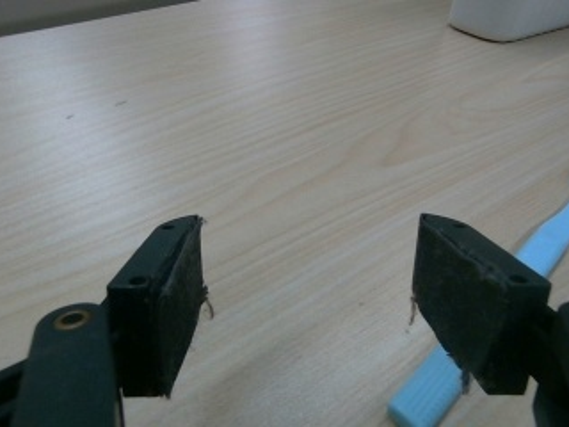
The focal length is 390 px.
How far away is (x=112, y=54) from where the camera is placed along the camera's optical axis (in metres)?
0.322

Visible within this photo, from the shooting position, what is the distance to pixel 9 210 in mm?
177

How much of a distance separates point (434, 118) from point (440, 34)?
0.164 m

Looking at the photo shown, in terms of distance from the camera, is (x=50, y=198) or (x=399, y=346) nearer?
(x=399, y=346)

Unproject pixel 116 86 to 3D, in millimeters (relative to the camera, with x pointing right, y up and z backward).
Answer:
(-122, 92, -276)

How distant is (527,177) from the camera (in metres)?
0.199

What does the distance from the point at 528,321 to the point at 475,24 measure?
0.349m

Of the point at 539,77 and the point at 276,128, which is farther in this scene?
the point at 539,77

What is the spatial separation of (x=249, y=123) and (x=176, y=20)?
225mm

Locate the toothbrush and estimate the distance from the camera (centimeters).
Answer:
[559,235], 16.5 centimeters

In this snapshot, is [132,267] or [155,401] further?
[155,401]

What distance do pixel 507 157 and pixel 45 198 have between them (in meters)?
0.240

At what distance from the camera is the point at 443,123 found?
23.8 centimetres

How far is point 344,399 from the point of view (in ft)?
0.384

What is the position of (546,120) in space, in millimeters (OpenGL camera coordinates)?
(164, 58, -242)

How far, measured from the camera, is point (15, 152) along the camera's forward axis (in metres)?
0.213

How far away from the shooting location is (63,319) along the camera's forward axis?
0.214 feet

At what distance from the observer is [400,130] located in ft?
0.760
